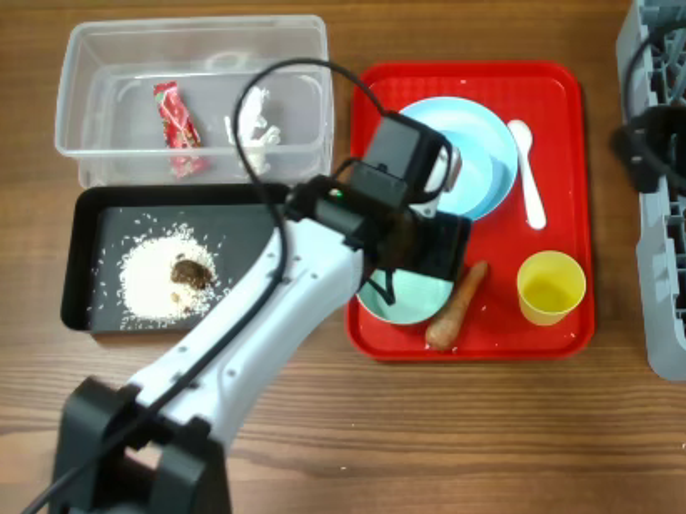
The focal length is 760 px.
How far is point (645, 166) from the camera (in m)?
0.593
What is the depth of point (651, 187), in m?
0.606
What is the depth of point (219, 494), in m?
0.442
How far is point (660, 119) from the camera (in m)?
0.580
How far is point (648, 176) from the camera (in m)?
0.600
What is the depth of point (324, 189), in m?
0.567
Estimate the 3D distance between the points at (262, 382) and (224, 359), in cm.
3.8
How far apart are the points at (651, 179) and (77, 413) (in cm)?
43.6
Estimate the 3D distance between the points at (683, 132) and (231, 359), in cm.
37.0
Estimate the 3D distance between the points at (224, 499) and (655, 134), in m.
0.401
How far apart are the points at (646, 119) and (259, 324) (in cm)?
32.9
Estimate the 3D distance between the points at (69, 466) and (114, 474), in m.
0.032
